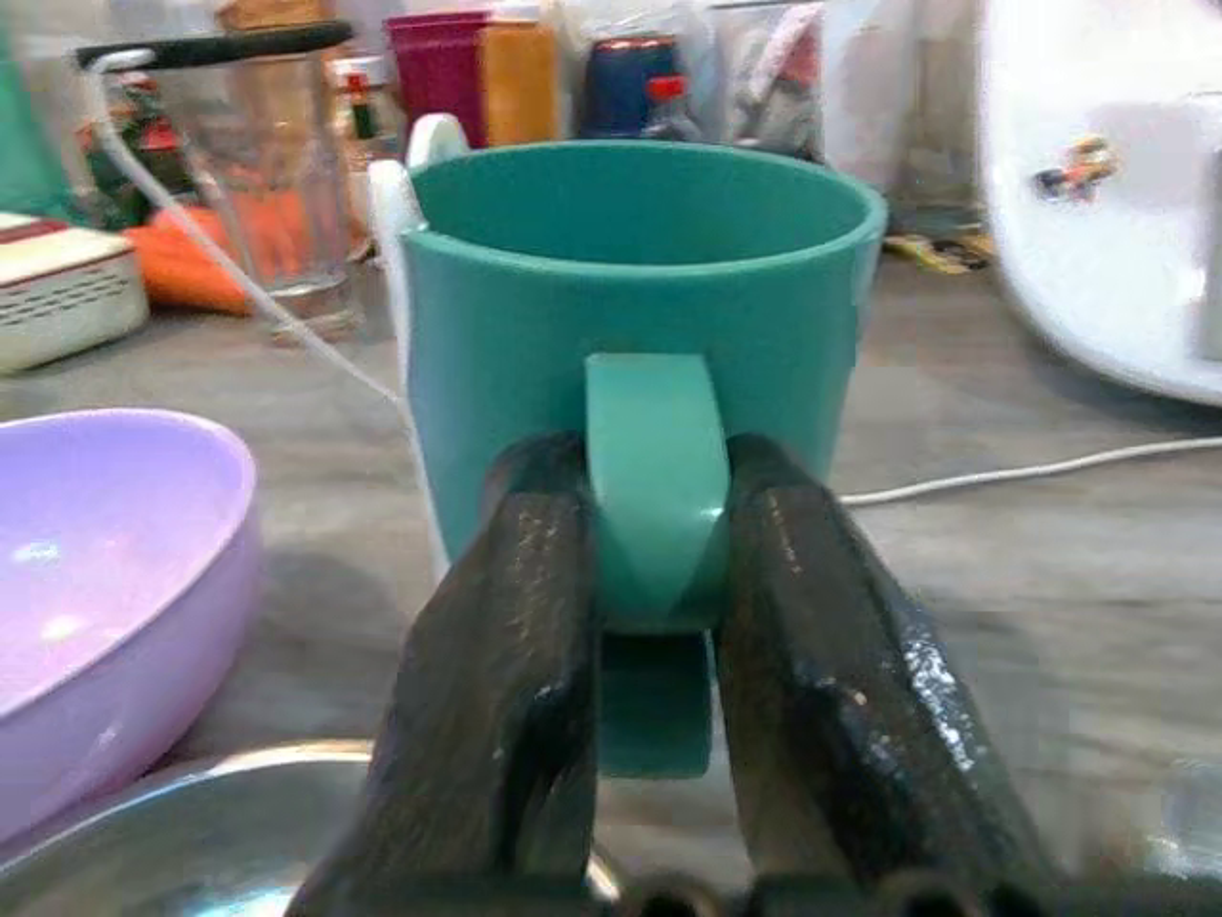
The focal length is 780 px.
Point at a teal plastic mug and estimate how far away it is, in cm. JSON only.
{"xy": [642, 363], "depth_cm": 9.4}
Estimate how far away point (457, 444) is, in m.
0.120
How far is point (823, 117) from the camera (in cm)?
50.6
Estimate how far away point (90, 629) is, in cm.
22.1
